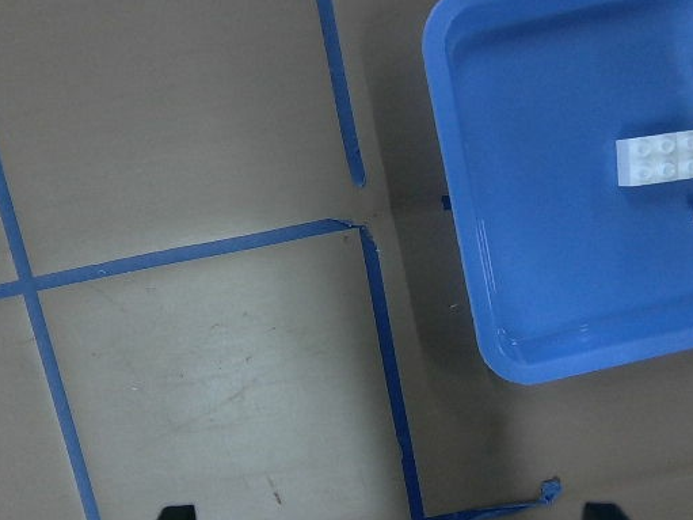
The distance between the lens and the spot at (536, 45) is 432 millimetres.
The estimated distance from the spot at (392, 489) to the spot at (157, 231) is 257 millimetres.
The spot at (303, 268) sits 446 millimetres from the camera.
By my estimate, the spot at (532, 152) is 442 millimetres from the camera.
The actual distance between the spot at (303, 268) and the spot at (532, 152) is close to 179 millimetres.
Along the camera's viewing axis, the spot at (577, 126) is 441 millimetres out.
The depth of the spot at (106, 147) is 429 millimetres.
Looking through the camera, the spot at (157, 231) is about 438 millimetres away.
